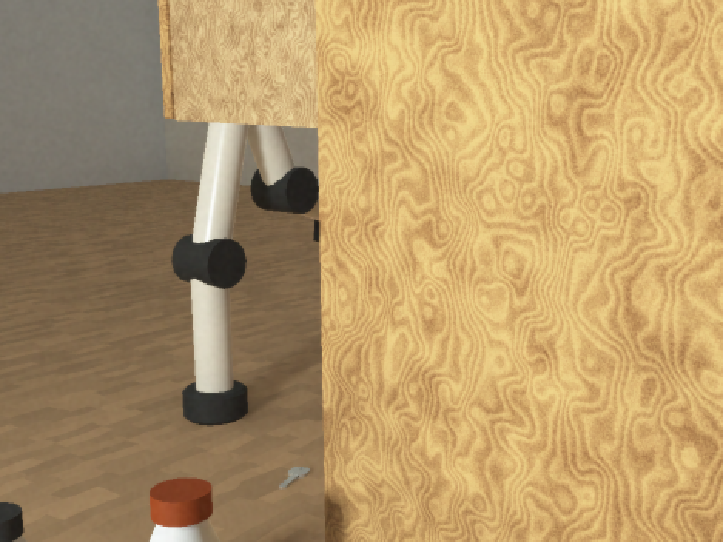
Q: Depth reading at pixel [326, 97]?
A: Around 515 millimetres.
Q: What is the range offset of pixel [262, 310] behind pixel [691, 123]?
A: About 1299 millimetres further away.
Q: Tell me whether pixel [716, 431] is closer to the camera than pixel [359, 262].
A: Yes
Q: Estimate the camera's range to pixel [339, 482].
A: 549 millimetres or so.
